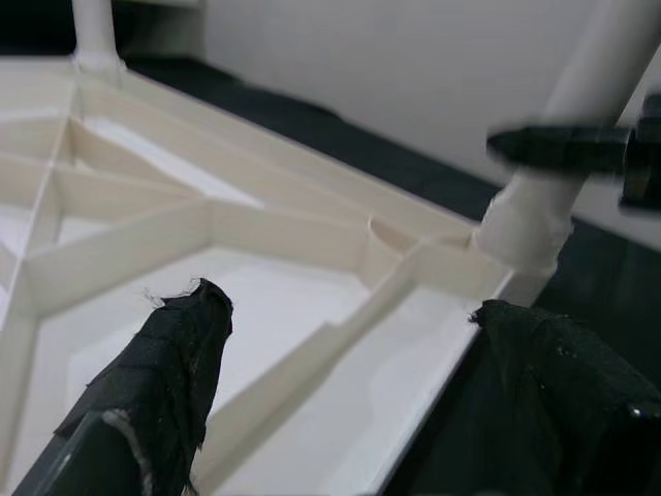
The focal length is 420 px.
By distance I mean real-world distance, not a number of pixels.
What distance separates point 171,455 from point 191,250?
202mm

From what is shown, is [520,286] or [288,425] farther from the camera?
[520,286]

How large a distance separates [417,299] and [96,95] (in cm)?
35.9

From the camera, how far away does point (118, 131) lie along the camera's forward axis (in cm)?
38.9

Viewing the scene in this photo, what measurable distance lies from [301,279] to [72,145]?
0.233 meters

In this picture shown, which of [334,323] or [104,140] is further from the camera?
[104,140]

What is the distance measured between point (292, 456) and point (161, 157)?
290 mm

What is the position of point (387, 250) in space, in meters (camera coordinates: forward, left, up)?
(0.263, -0.034, 0.001)

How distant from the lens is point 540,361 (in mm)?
78

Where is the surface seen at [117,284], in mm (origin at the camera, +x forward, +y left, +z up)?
(223, 115, -17)

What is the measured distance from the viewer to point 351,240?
26.6 centimetres

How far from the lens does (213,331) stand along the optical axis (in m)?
0.089

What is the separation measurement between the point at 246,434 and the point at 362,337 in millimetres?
79

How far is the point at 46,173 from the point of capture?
0.823 ft

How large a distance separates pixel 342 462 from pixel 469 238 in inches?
6.72

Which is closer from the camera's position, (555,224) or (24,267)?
(24,267)

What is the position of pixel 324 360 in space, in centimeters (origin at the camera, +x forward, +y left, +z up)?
(20.0, 0.4, -5.1)

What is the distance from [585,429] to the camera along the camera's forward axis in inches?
2.55

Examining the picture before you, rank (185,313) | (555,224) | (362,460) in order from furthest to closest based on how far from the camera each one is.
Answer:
1. (555,224)
2. (362,460)
3. (185,313)

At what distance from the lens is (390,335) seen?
22.6cm

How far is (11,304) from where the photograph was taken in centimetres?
16.8

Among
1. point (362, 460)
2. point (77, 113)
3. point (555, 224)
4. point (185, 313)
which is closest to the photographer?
point (185, 313)

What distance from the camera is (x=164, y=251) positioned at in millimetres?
243
